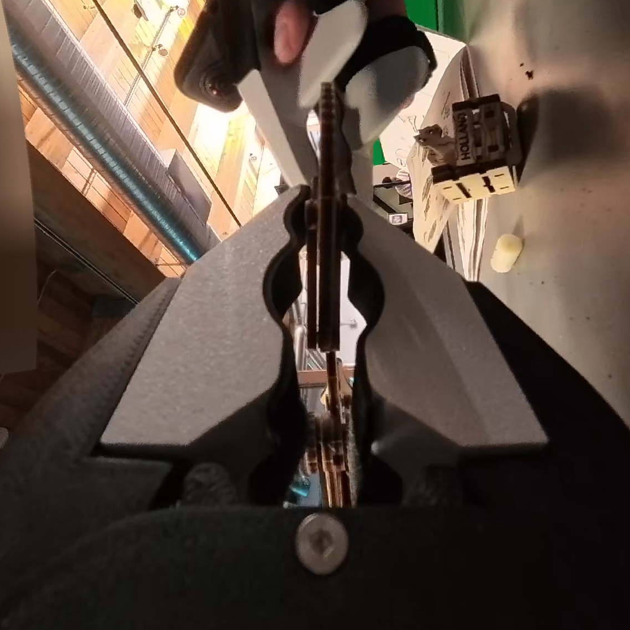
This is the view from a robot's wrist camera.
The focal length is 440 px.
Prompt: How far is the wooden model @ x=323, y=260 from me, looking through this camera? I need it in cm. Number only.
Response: 11.7

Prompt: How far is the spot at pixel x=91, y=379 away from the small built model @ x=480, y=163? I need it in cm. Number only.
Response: 14.6

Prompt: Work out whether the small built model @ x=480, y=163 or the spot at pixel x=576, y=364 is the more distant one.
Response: small built model @ x=480, y=163

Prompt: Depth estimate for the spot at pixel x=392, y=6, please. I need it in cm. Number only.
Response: 19.8

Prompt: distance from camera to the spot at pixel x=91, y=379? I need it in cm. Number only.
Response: 7.7

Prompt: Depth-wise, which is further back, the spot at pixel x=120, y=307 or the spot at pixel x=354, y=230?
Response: spot at pixel x=120, y=307

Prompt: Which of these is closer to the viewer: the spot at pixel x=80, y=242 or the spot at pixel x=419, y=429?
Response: spot at pixel x=419, y=429

